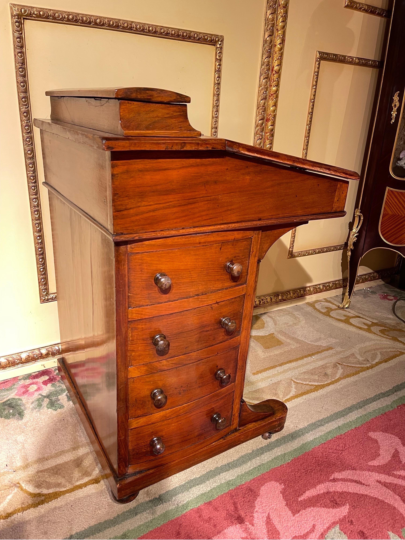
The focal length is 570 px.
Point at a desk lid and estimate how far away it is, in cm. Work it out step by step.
Pixel: (125, 94)
Edge pixels: (45, 92), (190, 98)
Apparent size = sqrt((190 - 45)**2 + (98 - 92)**2) = 145 px
Physical size ~ 27.1 cm
Depth = focal length * physical size / apparent size = 570 * 27.1 / 145 = 106.5 cm
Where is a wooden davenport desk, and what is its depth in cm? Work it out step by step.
Pixel: (164, 272)
Edge pixels: (161, 91), (164, 477)
Apparent size = sqrt((164 - 161)**2 + (477 - 91)**2) = 386 px
Physical size ~ 83.9 cm
Depth = focal length * physical size / apparent size = 570 * 83.9 / 386 = 123.9 cm
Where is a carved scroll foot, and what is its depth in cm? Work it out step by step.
Pixel: (264, 414)
Edge pixels: (240, 413), (286, 416)
Apparent size = sqrt((286 - 240)**2 + (416 - 413)**2) = 46 px
Physical size ~ 12.5 cm
Depth = focal length * physical size / apparent size = 570 * 12.5 / 46 = 154.9 cm
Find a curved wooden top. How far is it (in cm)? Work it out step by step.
Pixel: (187, 145)
Edge pixels: (36, 126), (357, 175)
Apparent size = sqrt((357 - 36)**2 + (175 - 126)**2) = 325 px
Physical size ~ 62.8 cm
Depth = focal length * physical size / apparent size = 570 * 62.8 / 325 = 110.1 cm
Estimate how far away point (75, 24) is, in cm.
152.9
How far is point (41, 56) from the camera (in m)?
1.52
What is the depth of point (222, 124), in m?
1.92
